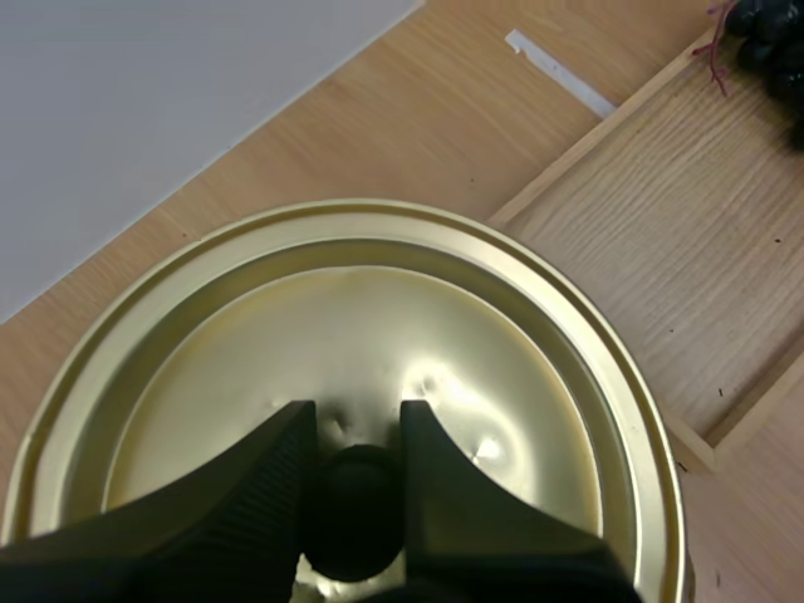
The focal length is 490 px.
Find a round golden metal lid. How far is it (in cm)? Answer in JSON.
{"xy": [353, 307], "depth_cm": 14.9}
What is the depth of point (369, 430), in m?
0.138
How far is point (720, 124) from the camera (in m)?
0.287
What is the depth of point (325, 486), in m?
0.112
